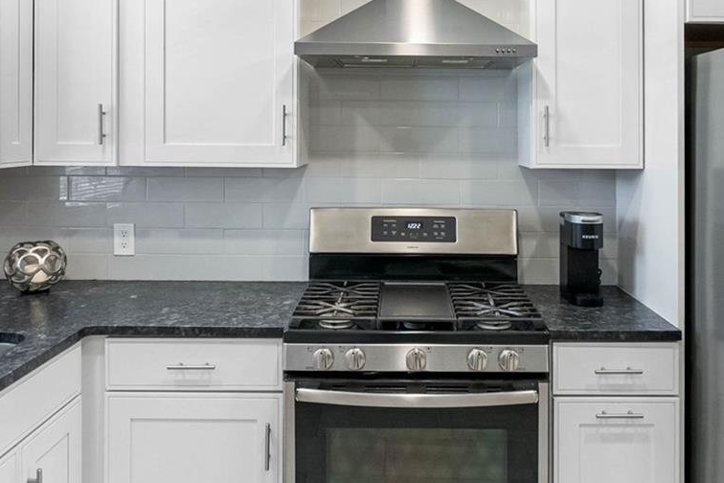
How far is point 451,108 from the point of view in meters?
2.90

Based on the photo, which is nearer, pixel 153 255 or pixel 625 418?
pixel 625 418

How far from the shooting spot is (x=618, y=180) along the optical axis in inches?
113

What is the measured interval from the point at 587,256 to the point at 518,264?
14.5 inches

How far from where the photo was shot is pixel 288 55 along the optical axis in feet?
8.53

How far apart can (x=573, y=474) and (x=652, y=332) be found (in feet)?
1.62

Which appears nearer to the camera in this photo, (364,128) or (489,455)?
(489,455)

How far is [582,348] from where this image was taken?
7.58ft

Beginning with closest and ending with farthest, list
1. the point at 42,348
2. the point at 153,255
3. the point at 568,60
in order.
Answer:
the point at 42,348
the point at 568,60
the point at 153,255

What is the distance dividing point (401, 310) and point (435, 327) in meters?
0.21

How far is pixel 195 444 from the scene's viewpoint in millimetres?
2408

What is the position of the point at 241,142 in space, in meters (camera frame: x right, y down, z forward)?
(-0.42, -0.35, 2.65)

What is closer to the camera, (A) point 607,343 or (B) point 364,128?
(A) point 607,343

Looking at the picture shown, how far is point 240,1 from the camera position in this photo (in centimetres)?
258

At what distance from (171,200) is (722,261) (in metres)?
1.98

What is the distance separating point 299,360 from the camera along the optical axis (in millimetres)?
2285

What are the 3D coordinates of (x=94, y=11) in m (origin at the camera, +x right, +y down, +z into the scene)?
(-0.92, -0.80, 2.59)

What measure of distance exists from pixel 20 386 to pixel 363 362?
0.90 metres

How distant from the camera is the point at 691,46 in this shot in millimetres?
2581

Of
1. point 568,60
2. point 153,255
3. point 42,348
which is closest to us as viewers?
point 42,348

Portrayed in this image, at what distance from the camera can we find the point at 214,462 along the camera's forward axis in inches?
94.8

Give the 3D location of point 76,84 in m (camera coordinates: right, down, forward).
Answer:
(-0.99, -0.55, 2.63)

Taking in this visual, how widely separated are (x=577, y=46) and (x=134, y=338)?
5.64 feet
